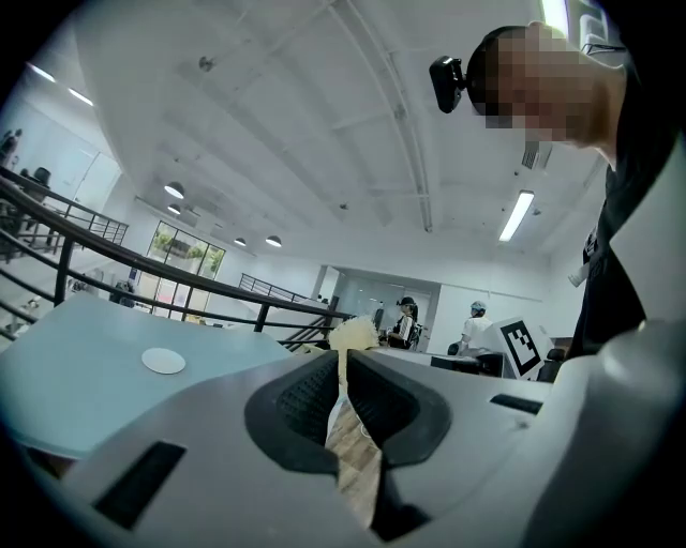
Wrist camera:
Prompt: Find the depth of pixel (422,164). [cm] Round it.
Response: 205 centimetres.

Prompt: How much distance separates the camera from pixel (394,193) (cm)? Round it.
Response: 321 centimetres.

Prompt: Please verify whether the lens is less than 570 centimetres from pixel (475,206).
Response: Yes.

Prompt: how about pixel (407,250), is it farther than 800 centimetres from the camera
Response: No.

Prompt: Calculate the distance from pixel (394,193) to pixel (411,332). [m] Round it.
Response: 2.80 metres.

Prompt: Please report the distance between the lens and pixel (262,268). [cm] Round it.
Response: 616 centimetres.

